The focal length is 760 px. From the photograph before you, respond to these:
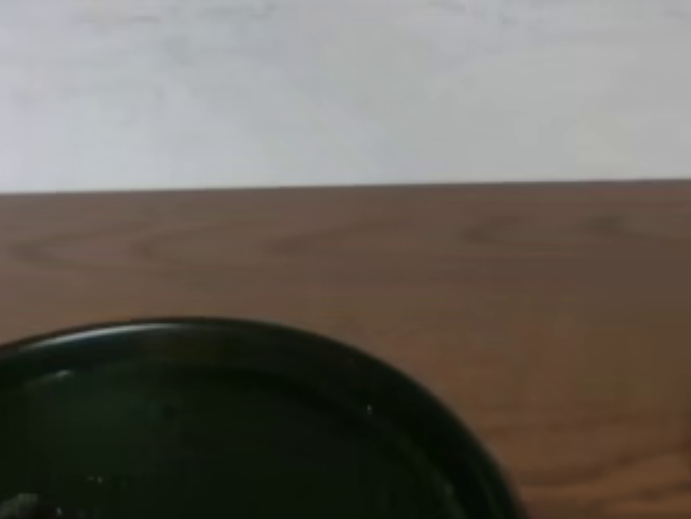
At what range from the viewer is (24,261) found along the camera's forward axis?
0.608 meters

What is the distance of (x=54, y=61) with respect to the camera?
2.037ft

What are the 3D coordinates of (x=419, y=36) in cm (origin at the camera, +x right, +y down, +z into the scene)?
(5.8, -16.9, 57.7)

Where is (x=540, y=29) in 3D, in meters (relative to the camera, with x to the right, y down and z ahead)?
(0.149, -0.174, 0.565)

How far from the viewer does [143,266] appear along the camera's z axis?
1.876ft

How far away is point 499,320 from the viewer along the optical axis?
17.93 inches

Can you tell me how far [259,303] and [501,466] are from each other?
8.63 inches

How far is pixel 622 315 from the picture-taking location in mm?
442

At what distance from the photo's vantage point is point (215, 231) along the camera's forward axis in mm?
614

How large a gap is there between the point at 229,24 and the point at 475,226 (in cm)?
24.2

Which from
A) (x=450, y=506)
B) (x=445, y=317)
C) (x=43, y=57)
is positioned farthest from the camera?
(x=43, y=57)

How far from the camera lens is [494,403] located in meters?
0.385

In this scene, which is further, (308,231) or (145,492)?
(308,231)

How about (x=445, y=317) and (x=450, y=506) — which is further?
(x=445, y=317)

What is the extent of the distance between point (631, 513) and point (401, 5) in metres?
0.403

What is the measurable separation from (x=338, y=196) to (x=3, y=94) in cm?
28.0

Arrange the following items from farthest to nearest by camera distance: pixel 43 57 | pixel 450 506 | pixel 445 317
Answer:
pixel 43 57 → pixel 445 317 → pixel 450 506

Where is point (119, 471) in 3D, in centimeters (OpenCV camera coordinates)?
(-10.5, 10.1, 36.5)

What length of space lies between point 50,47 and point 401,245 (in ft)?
1.034

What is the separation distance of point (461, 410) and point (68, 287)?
1.041 feet

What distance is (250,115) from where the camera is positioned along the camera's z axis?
0.625 metres

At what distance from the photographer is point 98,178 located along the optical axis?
26.33 inches

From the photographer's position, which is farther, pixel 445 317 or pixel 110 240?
pixel 110 240
